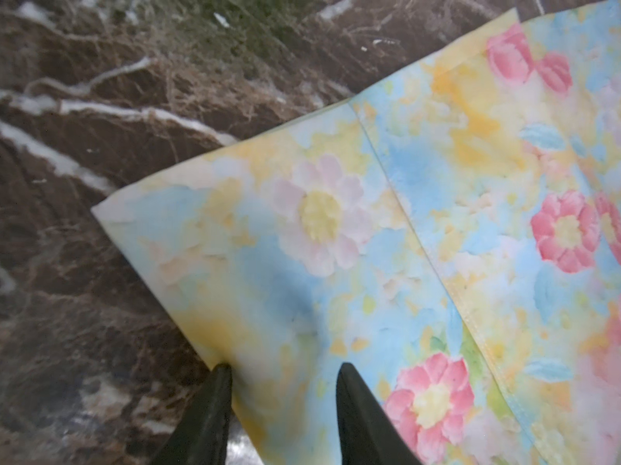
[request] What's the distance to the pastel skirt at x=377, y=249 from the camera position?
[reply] about 126mm
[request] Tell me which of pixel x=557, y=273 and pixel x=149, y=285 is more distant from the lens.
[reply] pixel x=557, y=273
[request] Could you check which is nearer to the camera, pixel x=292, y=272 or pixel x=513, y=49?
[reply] pixel x=292, y=272
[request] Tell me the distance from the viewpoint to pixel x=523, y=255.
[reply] about 154mm
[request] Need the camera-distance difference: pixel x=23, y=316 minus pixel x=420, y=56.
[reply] about -74mm
